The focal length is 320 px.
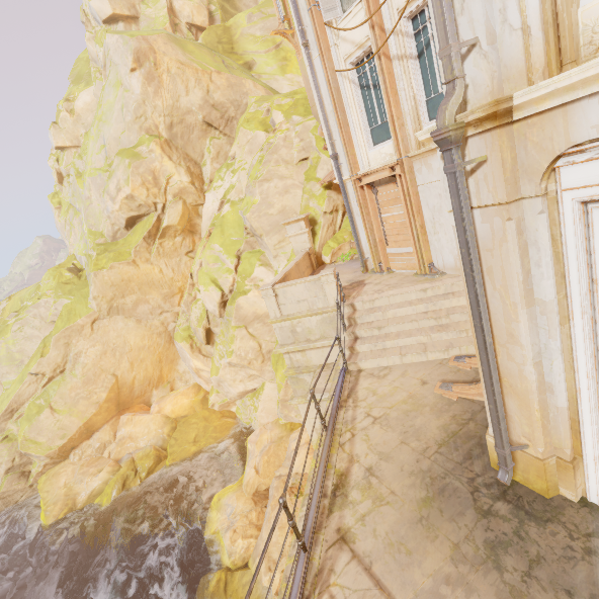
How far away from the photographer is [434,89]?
8350mm

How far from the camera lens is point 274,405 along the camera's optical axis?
19283mm

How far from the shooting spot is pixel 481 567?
3.80 m

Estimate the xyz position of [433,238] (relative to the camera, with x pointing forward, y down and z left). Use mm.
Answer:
(9754, -1856, -4030)

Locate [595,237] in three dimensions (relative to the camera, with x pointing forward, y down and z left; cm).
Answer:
(301, -58, -273)

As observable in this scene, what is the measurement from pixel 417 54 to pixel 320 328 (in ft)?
26.4

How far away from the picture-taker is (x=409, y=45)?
8.25 metres

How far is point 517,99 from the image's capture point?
9.18 ft

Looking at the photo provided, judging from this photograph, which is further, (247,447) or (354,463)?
(247,447)

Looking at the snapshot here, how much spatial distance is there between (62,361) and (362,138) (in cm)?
2208

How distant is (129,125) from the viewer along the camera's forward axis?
19.0 m

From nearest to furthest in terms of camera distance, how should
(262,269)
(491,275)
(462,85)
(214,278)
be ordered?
(462,85)
(491,275)
(262,269)
(214,278)

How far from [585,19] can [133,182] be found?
21121 millimetres

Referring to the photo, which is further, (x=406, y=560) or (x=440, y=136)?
(x=406, y=560)

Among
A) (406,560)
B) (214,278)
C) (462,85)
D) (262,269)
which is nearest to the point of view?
(462,85)

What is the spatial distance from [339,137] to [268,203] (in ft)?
22.2

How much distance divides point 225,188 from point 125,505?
1935 cm

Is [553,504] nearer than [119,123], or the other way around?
[553,504]

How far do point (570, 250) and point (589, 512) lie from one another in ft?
10.6

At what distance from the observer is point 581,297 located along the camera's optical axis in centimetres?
323

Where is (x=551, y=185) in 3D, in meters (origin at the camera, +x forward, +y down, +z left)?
(3.06, -1.08, -2.38)

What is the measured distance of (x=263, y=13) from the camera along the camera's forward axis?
23261mm

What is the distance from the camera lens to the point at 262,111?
18718 mm
